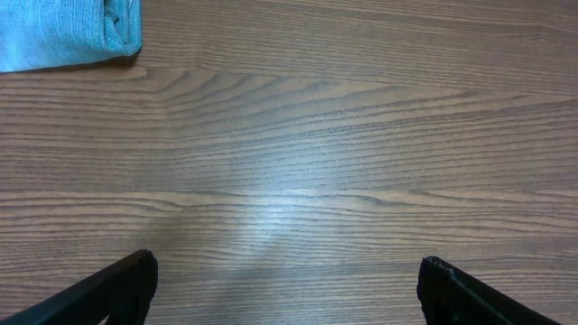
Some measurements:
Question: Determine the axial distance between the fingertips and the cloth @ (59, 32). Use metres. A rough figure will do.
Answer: 0.18 m or so.

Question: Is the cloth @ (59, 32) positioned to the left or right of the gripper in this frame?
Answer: Left, as far as I can tell.

